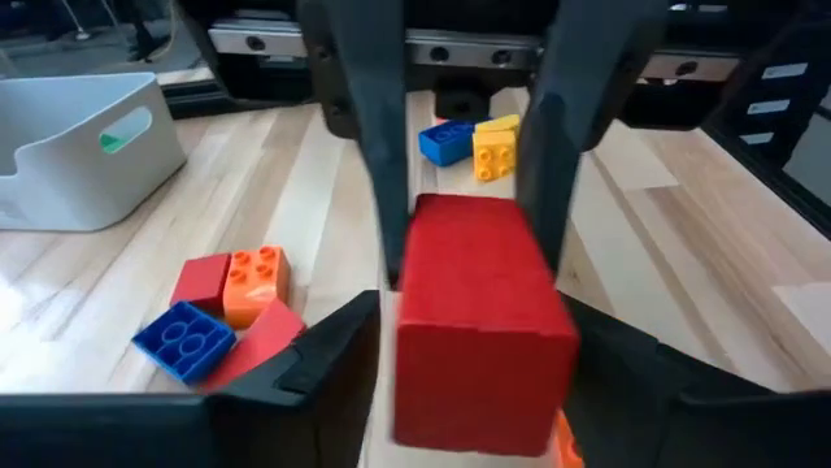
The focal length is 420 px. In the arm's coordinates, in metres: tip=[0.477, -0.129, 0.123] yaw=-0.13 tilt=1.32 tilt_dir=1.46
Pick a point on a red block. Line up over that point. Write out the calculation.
Red block: pixel (486, 355)
Spot straight below the gripper: (458, 311)
Offset right in the image ≈ 0.003 m
Offset up in the image ≈ -0.034 m
Image right, in the arm's axes = (cos(yaw), sin(yaw)) = (cos(-0.13), sin(-0.13)) = (0.992, -0.130)
Image up, in the arm's axes = (-sin(yaw), cos(yaw)) = (0.130, 0.992)
Move = offset right · image right + offset up · image up = 0.003 · (0.992, -0.130) + (-0.034) · (0.130, 0.992) = (-0.001, -0.034) m
New position = tip + move = (0.477, -0.129) + (-0.001, -0.034) = (0.476, -0.163) m
Distance to move = √((-0.001)² + (-0.034)²) = 0.034 m
Lined up before moving (within 0.02 m)? 0.034 ≥ 0.02, so no
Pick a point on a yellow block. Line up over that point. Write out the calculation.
Yellow block: pixel (495, 143)
Spot straight below the gripper: (458, 311)
Offset right in the image ≈ 0.044 m
Offset up in the image ≈ 0.228 m
Image right, in the arm's axes = (cos(yaw), sin(yaw)) = (cos(-0.13), sin(-0.13)) = (0.992, -0.130)
Image up, in the arm's axes = (-sin(yaw), cos(yaw)) = (0.130, 0.992)
Move = offset right · image right + offset up · image up = 0.044 · (0.992, -0.130) + 0.228 · (0.130, 0.992) = (0.073, 0.220) m
New position = tip + move = (0.477, -0.129) + (0.073, 0.220) = (0.550, 0.091) m
Distance to move = √(0.073² + 0.220²) = 0.232 m
Lined up before moving (within 0.02 m)? 0.232 ≥ 0.02, so no
